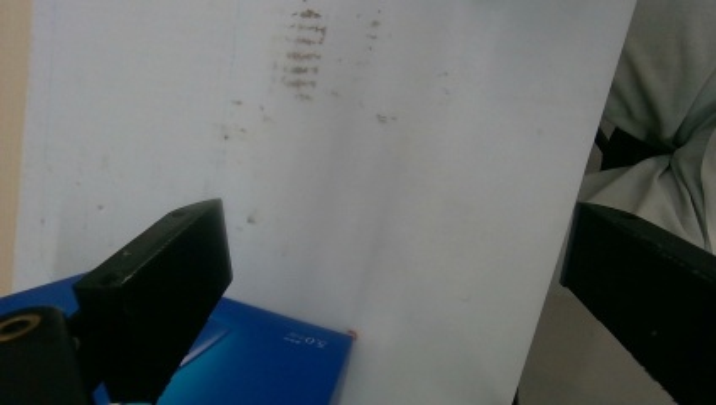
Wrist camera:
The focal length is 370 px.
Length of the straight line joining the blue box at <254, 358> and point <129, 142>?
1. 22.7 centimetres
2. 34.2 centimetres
1.
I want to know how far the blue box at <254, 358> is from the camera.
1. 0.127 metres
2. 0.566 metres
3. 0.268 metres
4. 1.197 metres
3.
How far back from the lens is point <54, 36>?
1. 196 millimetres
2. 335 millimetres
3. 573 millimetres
2.
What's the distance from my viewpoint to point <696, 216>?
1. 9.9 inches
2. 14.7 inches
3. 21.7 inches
2.
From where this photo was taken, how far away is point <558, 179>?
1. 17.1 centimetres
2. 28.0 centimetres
2.
